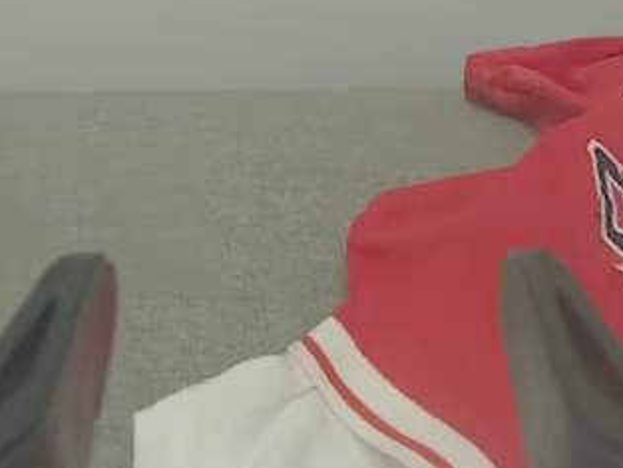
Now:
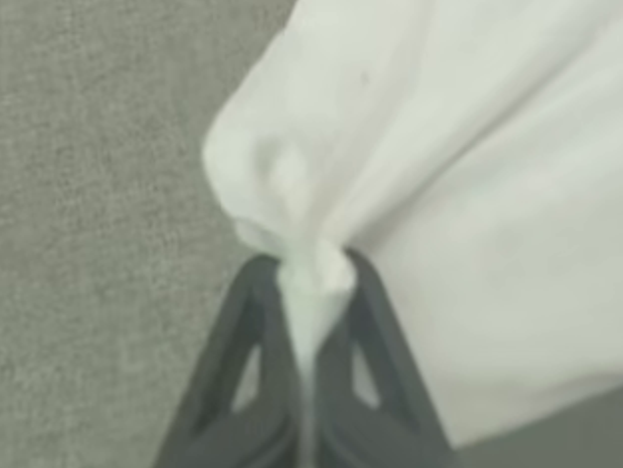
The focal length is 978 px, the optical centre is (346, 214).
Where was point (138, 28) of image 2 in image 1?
[13, 213]
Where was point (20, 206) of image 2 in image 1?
out of view
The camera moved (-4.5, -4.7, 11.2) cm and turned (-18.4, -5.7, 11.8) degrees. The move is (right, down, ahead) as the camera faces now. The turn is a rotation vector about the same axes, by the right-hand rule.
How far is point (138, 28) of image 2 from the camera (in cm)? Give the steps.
In image 1: (13, 213)
Lens distortion: small
With the camera's turn undone = (13, 213) rotated by (18.4, 5.7, -11.8) degrees = (81, -44)
Shift in y = -44 − 28 = -72 px
Pixels from centre = -44 − 214 = -258 px
Depth = (focal length × move down − pixels from centre × move ahead) / shift = (978 × (-4.7) − (-258) × 11.2) / (-72) = (-4596.6 − (-2889.6)) / (-72) = -1707 / (-72) = 23.7 cm
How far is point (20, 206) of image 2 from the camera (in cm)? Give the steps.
In image 1: out of view, so can't triangulate
Estimated depth ≈ 20.3 cm
